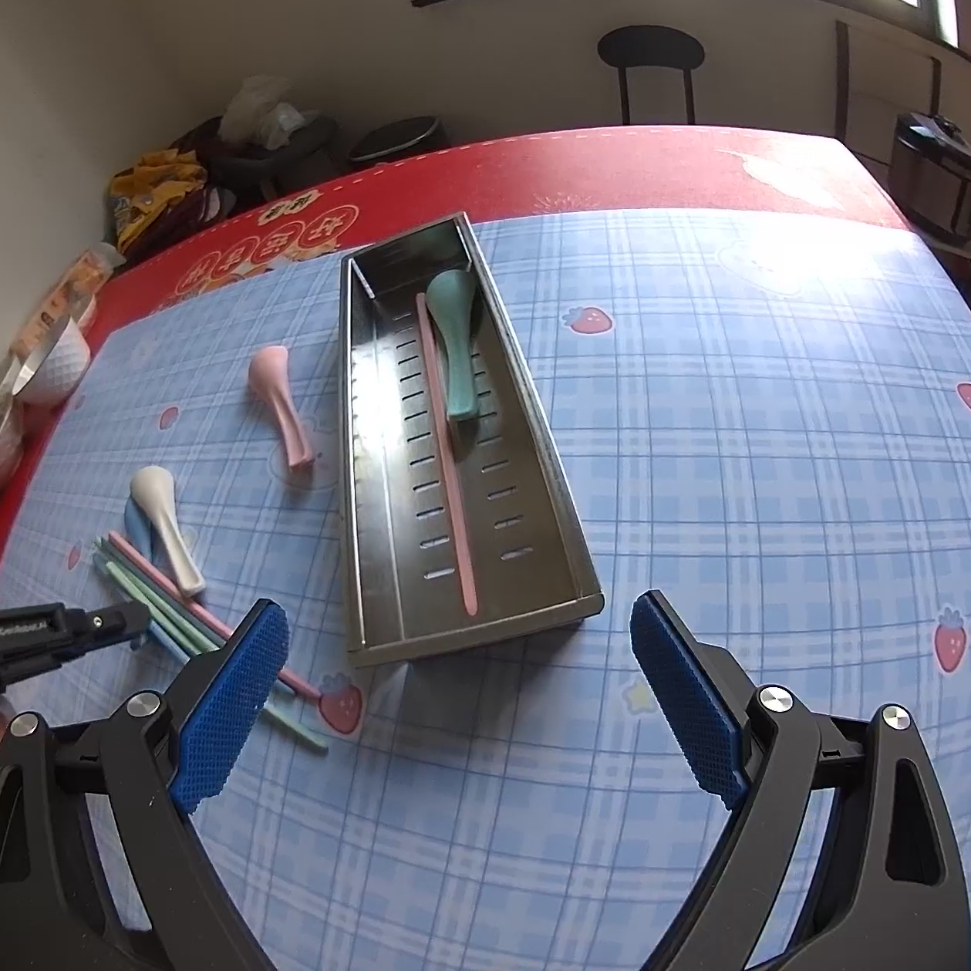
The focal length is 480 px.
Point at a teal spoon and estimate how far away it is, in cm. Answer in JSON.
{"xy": [452, 290], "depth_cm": 29.0}
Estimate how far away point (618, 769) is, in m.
0.154
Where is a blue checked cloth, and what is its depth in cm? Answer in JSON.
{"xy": [790, 433], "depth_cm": 19.4}
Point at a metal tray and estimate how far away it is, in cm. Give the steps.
Location: (529, 547)
Edge pixels: (341, 472), (542, 409)
Size in the image = √((542 - 341)² + (472 - 409)²) = 211 px
Real size ≈ 9.4 cm
Distance from the camera = focal length × real size / size in the image = 480 × 9.4 / 211 = 21.4 cm
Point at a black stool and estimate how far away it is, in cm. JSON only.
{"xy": [409, 136], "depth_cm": 90.4}
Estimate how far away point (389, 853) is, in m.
0.159
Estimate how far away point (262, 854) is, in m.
0.170
